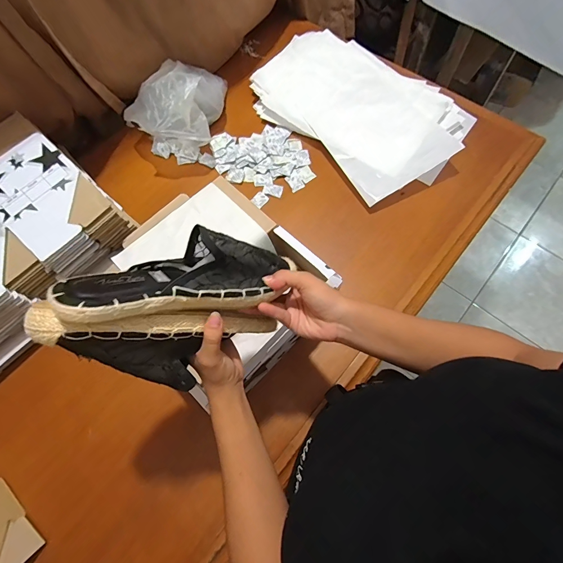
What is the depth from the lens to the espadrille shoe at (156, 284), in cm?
33.0
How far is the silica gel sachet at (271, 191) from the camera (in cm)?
72.4
